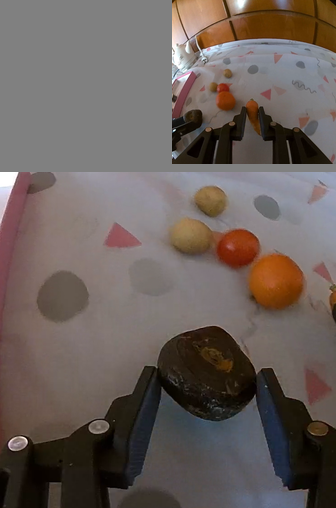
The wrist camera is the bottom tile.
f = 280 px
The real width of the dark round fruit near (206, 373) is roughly 3.7 cm.
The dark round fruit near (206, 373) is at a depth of 11.1 cm.
